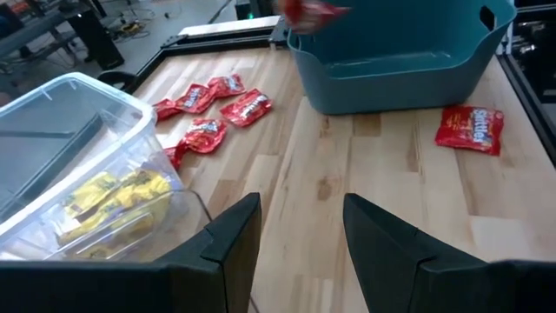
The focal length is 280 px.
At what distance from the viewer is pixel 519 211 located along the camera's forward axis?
0.943 feet

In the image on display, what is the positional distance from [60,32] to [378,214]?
4.53 meters

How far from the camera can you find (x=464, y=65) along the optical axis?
13.56 inches

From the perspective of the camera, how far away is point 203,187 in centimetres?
40.4

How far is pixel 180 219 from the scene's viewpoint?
1.224ft

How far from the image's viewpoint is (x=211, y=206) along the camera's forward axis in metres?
0.38

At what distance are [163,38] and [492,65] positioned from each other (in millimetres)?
3642

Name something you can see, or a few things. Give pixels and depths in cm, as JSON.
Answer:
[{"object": "red packet", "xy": [469, 129], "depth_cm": 36.4}, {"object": "yellow tub", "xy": [96, 183], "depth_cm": 26.7}, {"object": "teal bin", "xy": [391, 52], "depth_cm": 51.4}]

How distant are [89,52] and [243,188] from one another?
351.4 cm

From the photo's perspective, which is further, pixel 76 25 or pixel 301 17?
pixel 76 25

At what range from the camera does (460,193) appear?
1.032 feet

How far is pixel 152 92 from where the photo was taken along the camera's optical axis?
63.6 cm

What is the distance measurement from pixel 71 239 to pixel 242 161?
22.4 centimetres

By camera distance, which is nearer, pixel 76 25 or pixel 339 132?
pixel 339 132

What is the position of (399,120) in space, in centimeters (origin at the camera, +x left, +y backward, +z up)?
(-17.6, -41.3, 5.7)

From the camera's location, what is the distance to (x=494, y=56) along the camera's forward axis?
0.47 metres

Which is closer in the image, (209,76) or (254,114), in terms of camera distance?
(254,114)

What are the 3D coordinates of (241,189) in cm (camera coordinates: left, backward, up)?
(5.3, -38.6, -4.2)
